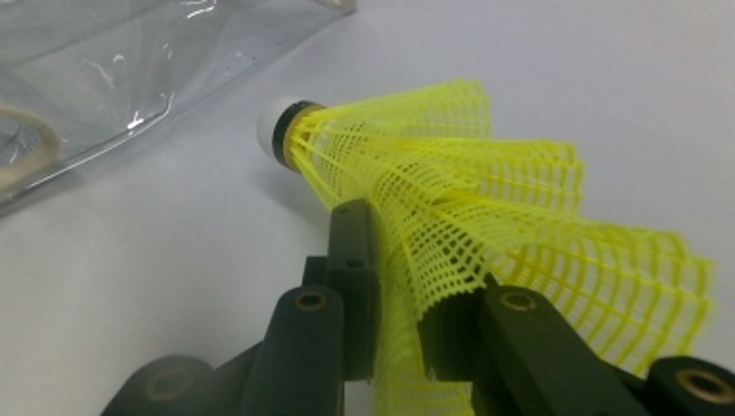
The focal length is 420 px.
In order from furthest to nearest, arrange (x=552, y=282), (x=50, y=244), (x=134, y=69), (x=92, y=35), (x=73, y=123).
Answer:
(x=92, y=35) > (x=134, y=69) > (x=73, y=123) > (x=50, y=244) > (x=552, y=282)

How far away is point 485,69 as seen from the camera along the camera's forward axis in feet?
0.705

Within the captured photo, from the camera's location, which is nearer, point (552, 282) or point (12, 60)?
point (552, 282)

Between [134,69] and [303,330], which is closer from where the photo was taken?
[303,330]

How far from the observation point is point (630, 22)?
234mm

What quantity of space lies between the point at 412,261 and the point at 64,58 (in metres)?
0.258

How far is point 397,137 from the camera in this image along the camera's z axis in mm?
139

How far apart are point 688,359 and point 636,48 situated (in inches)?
8.29

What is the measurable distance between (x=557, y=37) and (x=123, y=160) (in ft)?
0.754

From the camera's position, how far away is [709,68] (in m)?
0.207

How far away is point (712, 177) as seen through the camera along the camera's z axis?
16.7 cm

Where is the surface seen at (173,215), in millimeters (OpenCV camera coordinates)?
(-78, 3, 164)

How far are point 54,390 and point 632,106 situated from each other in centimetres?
25.1

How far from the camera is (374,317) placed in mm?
82

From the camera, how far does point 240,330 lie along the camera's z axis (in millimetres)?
135

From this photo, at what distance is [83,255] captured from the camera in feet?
0.504

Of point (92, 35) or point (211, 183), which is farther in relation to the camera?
point (92, 35)

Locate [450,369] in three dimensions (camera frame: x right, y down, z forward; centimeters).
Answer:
(1.6, 3.2, 8.3)

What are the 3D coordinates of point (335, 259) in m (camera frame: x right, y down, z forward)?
(-0.006, 0.010, 0.083)

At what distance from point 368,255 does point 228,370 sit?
34 mm

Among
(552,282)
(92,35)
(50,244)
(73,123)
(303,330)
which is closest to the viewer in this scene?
(303,330)

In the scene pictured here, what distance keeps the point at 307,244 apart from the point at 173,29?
0.601 feet

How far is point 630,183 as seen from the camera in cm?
16.7
